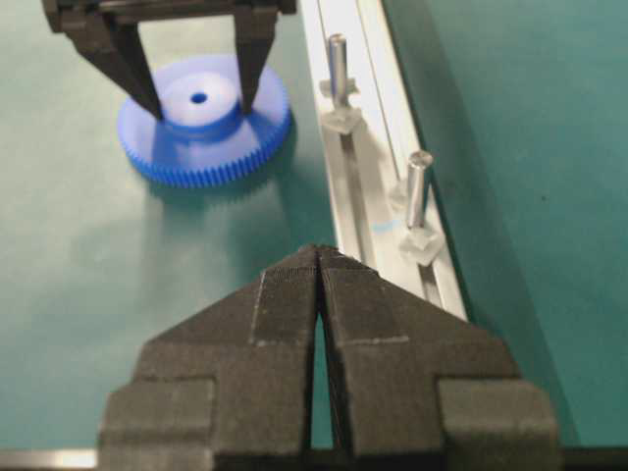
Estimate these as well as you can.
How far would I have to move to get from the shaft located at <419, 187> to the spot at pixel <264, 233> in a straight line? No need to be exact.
0.13 metres
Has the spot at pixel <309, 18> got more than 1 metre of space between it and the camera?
no
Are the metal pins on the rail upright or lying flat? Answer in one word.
Upright
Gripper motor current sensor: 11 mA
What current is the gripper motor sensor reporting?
11 mA
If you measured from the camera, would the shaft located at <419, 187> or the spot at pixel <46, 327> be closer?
the shaft located at <419, 187>
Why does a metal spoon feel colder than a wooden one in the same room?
Metal conducts heat away from your hand faster than wood does.
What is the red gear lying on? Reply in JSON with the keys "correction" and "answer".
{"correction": "The gear is blue, not red.", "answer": "a green surface"}
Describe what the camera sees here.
Dark gripper fingers reach in from the bottom edge over a green surface. Beyond them is a pale slotted rail holding two upright metal pins. At the upper left, a blue toothed gear sits beneath another dark two-pronged part.
